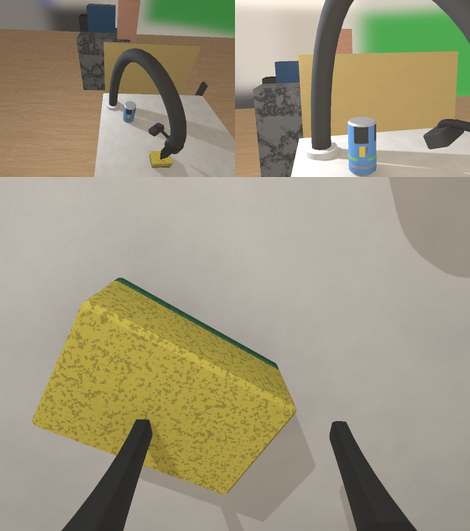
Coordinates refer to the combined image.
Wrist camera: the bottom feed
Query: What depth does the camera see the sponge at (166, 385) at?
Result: About 10.6 cm from the camera.
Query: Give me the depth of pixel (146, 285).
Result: About 12.9 cm.
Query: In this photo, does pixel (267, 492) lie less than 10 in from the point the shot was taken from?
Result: Yes
